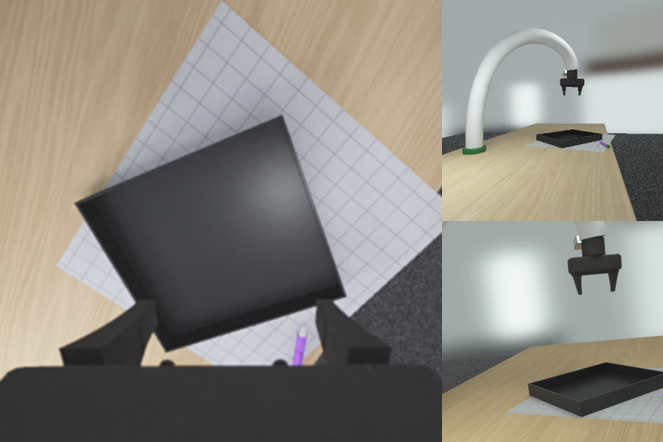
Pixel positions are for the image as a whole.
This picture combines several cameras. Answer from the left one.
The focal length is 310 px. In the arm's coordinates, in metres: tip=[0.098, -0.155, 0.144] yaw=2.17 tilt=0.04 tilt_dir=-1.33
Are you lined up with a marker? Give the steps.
Marker: at (299, 345)
Where the gripper would land: (255, 194)
Gap right in the picture ~ 0.058 m
Gap up in the picture ~ -0.207 m
Picture right, in the arm's axes = (cos(yaw), sin(yaw)) = (cos(2.17), sin(2.17)) = (-0.564, 0.826)
Picture up, in the arm's axes = (-sin(yaw), cos(yaw)) = (-0.826, -0.564)
Move = gap right * picture right + gap up * picture up = 0.058 * (-0.564, 0.826) + (-0.207) * (-0.826, -0.564) = (0.138, 0.165) m
New position = tip + move = (0.098, -0.155) + (0.138, 0.165) = (0.236, 0.010) m
Length of the move = sqrt(0.138**2 + 0.165**2) = 0.215 m
Lined up (within 0.02 m)? 0.215 >= 0.02, so no
